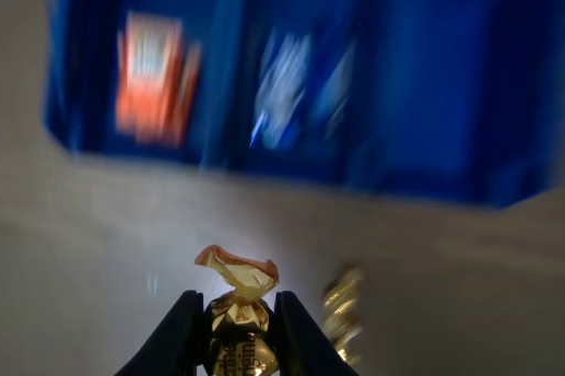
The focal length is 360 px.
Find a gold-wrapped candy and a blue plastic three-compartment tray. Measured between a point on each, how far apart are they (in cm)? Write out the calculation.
Gold-wrapped candy: at (240, 354), depth ≈ 7.8 cm
Blue plastic three-compartment tray: at (449, 136), depth ≈ 28.5 cm
Difference across the image ≈ 18.1 cm
Depth difference = 28.5 − 7.8 = 20.7 cm
Straight-line distance = √(difference across the image² + depth difference²) = √(18.1² + 20.7²) = 27.5 cm
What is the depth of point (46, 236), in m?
0.296
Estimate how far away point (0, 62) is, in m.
0.297
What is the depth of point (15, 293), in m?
0.295
